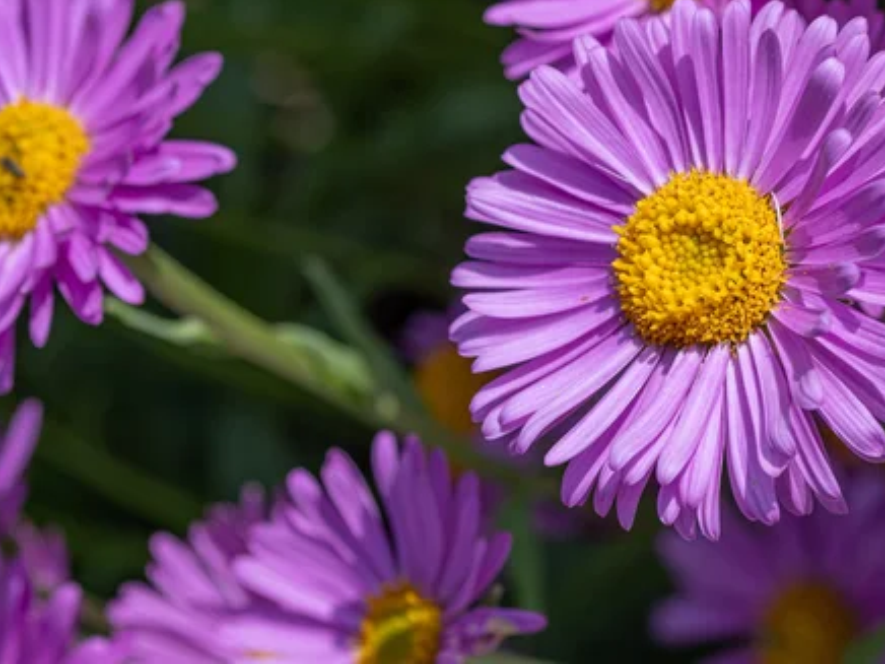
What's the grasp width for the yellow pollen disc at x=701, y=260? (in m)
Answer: 0.013 meters
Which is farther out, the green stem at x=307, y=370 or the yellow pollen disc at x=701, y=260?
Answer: the green stem
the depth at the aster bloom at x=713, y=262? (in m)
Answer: 0.182 meters
